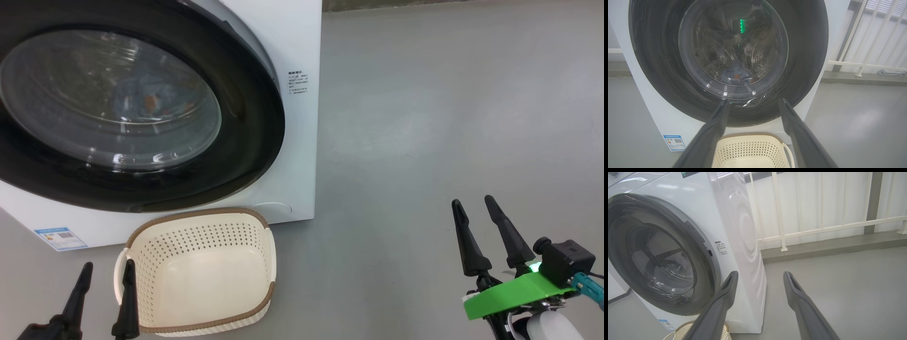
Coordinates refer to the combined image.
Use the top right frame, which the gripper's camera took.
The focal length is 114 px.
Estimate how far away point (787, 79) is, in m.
0.368
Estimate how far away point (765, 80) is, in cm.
40.4
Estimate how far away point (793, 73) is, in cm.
35.2
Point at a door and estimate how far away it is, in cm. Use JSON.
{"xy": [806, 70], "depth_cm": 32.9}
